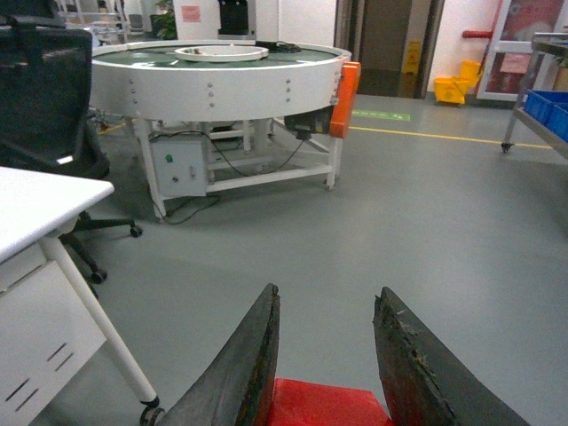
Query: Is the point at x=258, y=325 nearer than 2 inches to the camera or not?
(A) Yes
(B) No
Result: (B) No
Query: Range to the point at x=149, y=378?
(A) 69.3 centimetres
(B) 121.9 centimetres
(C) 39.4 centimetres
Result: (B) 121.9 centimetres
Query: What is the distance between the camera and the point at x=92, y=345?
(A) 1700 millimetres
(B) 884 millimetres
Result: (B) 884 millimetres
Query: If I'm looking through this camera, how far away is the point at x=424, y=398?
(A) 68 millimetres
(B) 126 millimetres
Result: (A) 68 millimetres
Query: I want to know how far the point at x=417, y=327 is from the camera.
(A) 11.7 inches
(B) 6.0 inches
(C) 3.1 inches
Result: (C) 3.1 inches
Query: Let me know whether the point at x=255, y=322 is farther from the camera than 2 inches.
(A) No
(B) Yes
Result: (B) Yes
